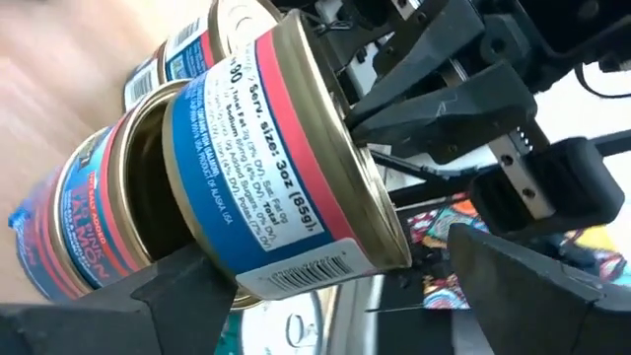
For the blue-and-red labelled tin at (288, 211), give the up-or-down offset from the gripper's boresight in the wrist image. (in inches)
0.9 inches up
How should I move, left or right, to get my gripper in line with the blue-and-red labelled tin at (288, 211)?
left
